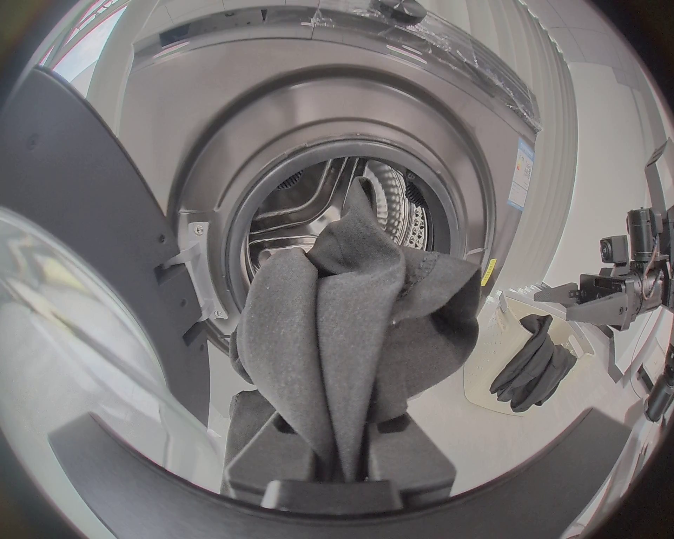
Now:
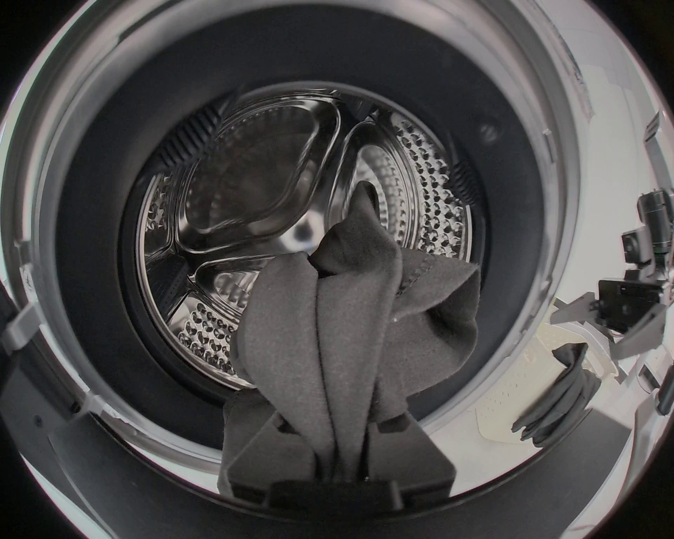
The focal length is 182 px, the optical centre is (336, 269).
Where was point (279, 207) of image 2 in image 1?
[311, 203]
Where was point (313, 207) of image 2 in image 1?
[333, 203]
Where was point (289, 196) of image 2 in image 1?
[318, 195]
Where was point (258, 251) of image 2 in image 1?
[293, 234]
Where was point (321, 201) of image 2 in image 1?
[338, 199]
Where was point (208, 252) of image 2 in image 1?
[257, 233]
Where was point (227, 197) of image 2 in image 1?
[273, 194]
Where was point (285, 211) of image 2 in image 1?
[314, 206]
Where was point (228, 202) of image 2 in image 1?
[273, 198]
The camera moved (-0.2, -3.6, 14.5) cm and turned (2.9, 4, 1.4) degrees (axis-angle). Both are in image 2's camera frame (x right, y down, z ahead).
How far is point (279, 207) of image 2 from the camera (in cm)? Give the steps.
Match in image 1: (311, 203)
Lens distortion: small
Corrected for the turn = (311, 203) rotated by (-2.9, -4, -1.4) degrees = (297, 213)
Shift in x = 297 - 279 = 18 px
Pixels from centre = 297 - 336 = -39 px
Depth = (focal length × move right - pixels from centre × move ahead) / shift = (182 × (-0.2) - (-39) × 14.5) / 18 = (-36.4 - (-565.5)) / 18 = 529.1 / 18 = 29.4 cm
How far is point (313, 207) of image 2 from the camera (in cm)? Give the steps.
Match in image 1: (333, 203)
Lens distortion: small
Corrected for the turn = (333, 203) rotated by (-2.9, -4, -1.4) degrees = (319, 213)
Shift in x = 319 - 313 = 6 px, too small to triangulate
Depth ≈ 30.8 cm
